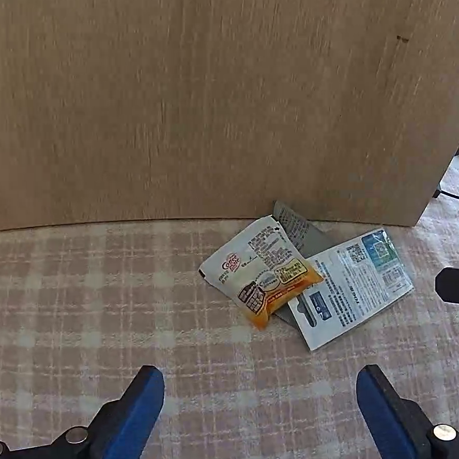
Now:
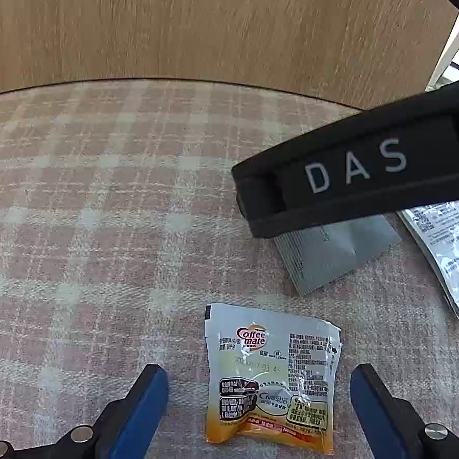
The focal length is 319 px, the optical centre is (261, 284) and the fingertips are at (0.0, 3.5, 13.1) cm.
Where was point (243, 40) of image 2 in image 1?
[264, 175]
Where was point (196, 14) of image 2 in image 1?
[216, 152]
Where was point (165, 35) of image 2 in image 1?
[184, 175]
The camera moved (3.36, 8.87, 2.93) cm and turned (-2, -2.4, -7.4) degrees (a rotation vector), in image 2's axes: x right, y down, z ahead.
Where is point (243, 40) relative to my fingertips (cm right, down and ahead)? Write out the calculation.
Match in image 1: (264, 175)
Lens distortion: too large to triangulate
Depth by eye ≈ 17.0 cm
Right of the camera ≈ -1.2 cm
Down from the camera ≈ -16.6 cm
Offset = (right, down, depth) − fingertips = (-1.2, -16.6, 17.0) − (0.0, 3.5, 13.1) = (-1.2, -20.1, 3.9) cm
Would the fingertips close on that exact spot? no
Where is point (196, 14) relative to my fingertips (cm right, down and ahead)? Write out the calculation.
Match in image 1: (216, 152)
Lens distortion: too large to triangulate
Depth by eye ≈ 15.1 cm
Right of the camera ≈ -4.3 cm
Down from the camera ≈ -17.8 cm
Offset = (right, down, depth) − fingertips = (-4.3, -17.8, 15.1) − (0.0, 3.5, 13.1) = (-4.3, -21.3, 2.0) cm
Would the fingertips close on that exact spot? no
